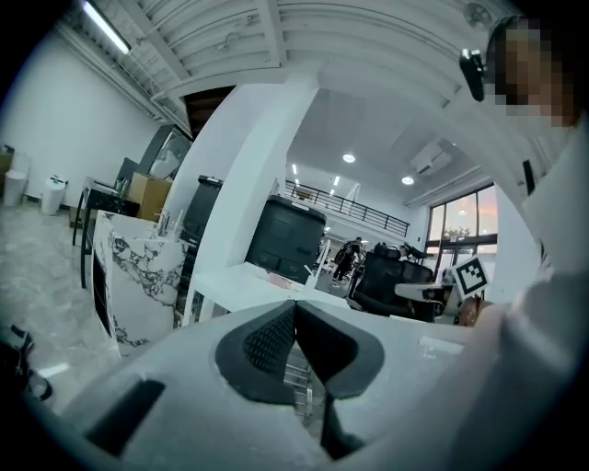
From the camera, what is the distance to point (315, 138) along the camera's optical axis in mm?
5002

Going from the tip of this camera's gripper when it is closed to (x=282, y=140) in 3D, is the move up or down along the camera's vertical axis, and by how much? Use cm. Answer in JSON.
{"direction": "up", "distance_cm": 68.2}

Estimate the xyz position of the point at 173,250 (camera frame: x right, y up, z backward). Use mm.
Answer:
(-697, -108, -640)

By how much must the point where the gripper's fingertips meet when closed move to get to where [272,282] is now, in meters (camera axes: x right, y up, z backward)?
(-0.138, -0.242, -0.658)

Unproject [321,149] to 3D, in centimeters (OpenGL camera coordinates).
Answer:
(111.7, 350.9, -534.2)

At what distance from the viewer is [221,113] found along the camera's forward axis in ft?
3.82

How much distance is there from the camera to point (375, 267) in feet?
5.20

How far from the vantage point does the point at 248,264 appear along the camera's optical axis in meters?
0.87

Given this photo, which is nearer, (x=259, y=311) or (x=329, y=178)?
(x=259, y=311)

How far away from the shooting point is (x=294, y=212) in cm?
104.7

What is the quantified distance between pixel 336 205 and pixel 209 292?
21.962 ft

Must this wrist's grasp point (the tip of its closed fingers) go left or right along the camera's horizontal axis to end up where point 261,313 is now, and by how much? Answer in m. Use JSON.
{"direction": "left", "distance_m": 0.030}

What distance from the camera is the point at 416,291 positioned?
212 millimetres

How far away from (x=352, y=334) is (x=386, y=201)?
304.63 inches

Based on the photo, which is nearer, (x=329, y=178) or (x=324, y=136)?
(x=324, y=136)

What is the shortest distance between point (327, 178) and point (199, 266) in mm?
6482

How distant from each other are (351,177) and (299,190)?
2.58 meters

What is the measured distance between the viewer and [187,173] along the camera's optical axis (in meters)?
1.12

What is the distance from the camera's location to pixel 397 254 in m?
1.56

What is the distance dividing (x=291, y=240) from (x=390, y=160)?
610.5cm

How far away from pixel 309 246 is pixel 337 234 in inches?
219.89

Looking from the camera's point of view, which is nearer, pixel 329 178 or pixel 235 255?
pixel 235 255

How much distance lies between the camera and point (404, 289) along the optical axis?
0.781ft

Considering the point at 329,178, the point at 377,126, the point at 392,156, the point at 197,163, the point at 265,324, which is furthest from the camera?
the point at 329,178

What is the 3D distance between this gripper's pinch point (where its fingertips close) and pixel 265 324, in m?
0.05

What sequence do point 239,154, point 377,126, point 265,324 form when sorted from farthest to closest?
point 377,126 → point 239,154 → point 265,324

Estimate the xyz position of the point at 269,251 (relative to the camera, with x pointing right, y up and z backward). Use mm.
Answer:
(-194, -147, -1011)
